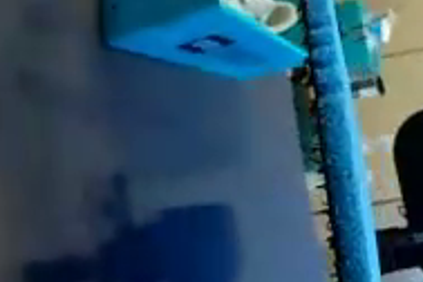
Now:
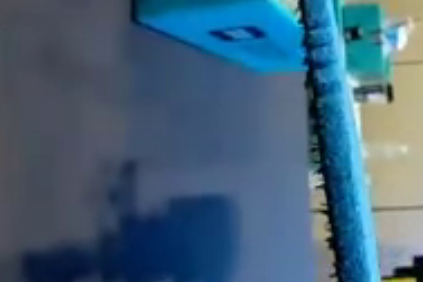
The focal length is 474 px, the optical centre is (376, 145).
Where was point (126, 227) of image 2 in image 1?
[123, 235]
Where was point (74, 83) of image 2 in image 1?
[55, 108]
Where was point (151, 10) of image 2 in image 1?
[118, 32]
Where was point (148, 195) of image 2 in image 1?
[142, 206]
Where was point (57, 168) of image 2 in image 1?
[46, 187]
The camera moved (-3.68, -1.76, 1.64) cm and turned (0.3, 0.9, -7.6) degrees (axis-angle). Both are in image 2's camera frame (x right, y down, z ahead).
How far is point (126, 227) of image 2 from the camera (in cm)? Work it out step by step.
Match in image 1: (123, 235)
Lens distortion: too large to triangulate
Depth ~ 38.3 cm
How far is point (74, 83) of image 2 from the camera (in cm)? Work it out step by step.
Match in image 1: (55, 108)
Lens distortion: too large to triangulate
Depth ~ 31.9 cm
